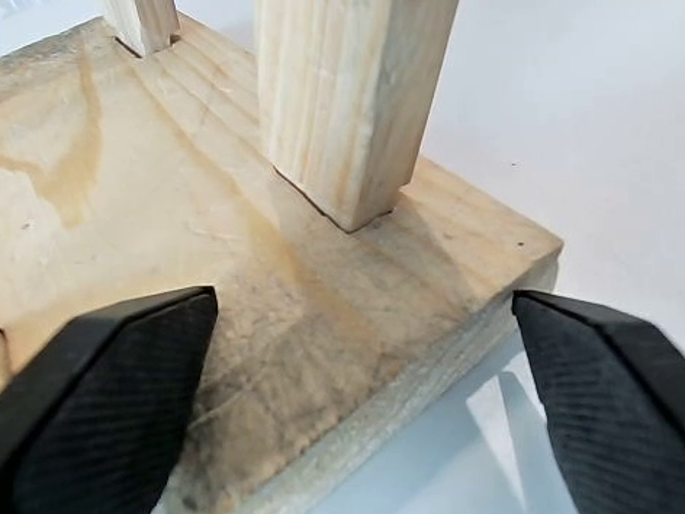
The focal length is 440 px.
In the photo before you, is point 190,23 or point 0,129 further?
point 190,23

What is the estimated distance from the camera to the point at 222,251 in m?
0.12

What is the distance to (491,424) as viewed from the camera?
0.11m

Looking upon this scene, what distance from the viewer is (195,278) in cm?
11.1

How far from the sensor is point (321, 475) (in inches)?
3.52

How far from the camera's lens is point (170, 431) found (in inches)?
3.11

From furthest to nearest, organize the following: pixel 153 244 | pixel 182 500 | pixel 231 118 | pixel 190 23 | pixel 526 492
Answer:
pixel 190 23, pixel 231 118, pixel 153 244, pixel 526 492, pixel 182 500

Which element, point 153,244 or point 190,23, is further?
point 190,23

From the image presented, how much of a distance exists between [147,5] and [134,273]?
12.6 centimetres

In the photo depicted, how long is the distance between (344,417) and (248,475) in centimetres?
2.0

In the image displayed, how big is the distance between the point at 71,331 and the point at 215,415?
0.03 m

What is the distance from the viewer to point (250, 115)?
0.15 m

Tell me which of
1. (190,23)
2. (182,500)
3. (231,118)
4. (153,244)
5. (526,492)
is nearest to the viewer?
(182,500)

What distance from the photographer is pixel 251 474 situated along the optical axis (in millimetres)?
78

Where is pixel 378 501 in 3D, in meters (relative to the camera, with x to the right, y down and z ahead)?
(0.008, 0.058, 0.102)

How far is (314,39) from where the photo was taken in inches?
3.56

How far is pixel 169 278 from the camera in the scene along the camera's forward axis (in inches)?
4.43

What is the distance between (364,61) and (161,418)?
7.6 cm

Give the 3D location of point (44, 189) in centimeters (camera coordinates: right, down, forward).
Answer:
(-9.3, -2.1, 14.2)

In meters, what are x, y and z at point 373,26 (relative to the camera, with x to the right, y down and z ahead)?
(0.006, -0.043, 0.084)

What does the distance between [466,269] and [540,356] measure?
25 millimetres

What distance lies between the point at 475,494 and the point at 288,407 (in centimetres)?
5.1

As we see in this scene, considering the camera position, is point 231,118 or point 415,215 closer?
point 415,215
